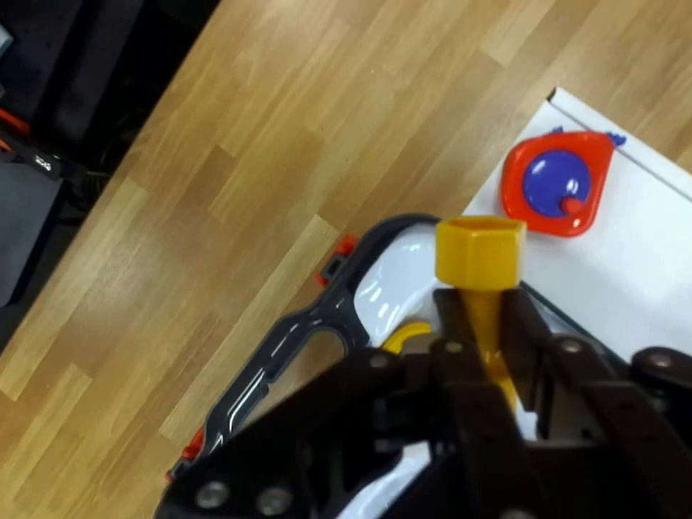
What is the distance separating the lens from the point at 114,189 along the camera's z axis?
501mm

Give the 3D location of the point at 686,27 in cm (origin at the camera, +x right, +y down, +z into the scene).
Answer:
(24.9, -17.0, 36.9)

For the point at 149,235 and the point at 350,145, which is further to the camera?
the point at 149,235

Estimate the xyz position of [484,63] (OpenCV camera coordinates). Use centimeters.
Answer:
(10.9, -15.4, 40.9)

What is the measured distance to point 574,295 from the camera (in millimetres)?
295

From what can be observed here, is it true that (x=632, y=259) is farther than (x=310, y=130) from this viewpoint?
No

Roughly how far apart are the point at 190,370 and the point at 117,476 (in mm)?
134

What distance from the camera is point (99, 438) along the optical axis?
0.526m

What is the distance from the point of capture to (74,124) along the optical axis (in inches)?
20.06

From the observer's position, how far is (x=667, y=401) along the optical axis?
0.359ft

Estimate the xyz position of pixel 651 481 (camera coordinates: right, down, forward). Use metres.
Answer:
(0.044, 0.032, 0.073)

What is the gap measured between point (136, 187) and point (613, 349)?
415mm

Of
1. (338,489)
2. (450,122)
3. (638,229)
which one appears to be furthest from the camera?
(450,122)

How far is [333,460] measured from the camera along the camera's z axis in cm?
10.1

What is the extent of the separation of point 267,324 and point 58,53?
303mm

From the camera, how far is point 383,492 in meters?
0.302

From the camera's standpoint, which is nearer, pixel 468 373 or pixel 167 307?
pixel 468 373

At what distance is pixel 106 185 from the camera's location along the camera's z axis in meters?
0.517

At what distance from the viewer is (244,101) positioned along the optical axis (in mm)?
463

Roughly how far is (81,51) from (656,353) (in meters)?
0.532

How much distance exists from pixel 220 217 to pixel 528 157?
292 mm

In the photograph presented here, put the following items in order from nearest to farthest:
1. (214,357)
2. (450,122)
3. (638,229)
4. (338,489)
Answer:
(338,489)
(638,229)
(450,122)
(214,357)

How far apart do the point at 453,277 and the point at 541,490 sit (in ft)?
0.285
